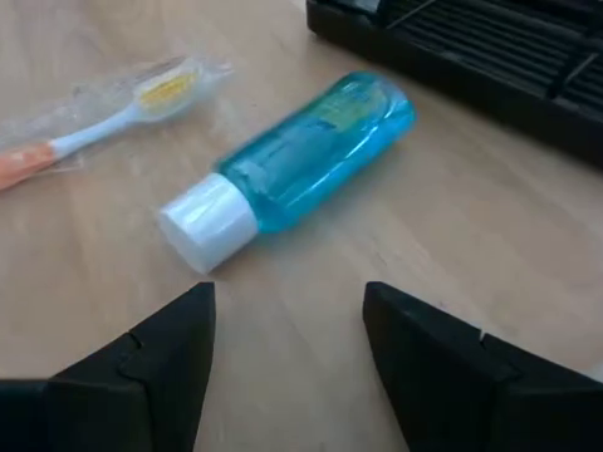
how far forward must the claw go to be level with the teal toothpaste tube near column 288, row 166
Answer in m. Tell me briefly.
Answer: 0.020 m along the approach axis.
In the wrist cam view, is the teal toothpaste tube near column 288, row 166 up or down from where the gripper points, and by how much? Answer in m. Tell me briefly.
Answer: Just 0.031 m up.
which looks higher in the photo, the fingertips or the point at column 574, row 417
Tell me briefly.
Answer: In the photo, the fingertips appear higher than the point at column 574, row 417.
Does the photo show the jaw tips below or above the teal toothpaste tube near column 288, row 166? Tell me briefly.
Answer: The jaw tips appear below the teal toothpaste tube near column 288, row 166 in the photo.
